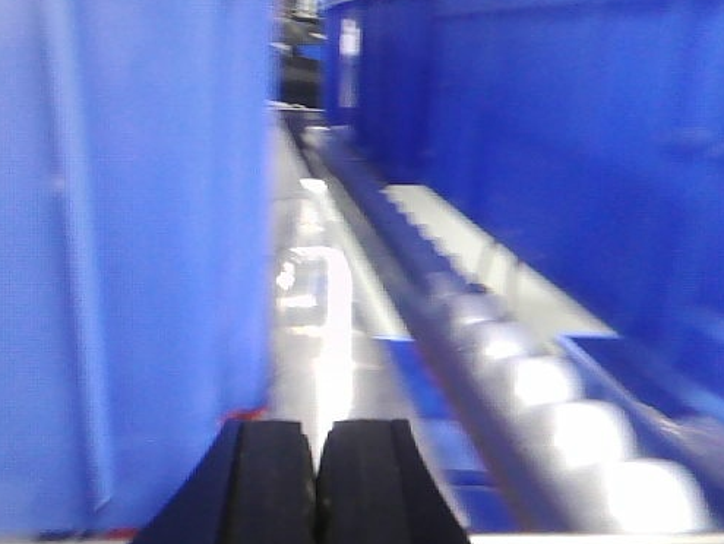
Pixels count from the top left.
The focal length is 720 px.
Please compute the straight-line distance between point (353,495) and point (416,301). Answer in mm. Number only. 284
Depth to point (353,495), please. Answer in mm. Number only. 87
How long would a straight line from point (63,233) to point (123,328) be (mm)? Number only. 27
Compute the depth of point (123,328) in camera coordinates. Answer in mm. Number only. 164
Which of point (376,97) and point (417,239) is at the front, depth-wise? point (417,239)
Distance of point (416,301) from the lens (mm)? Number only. 370
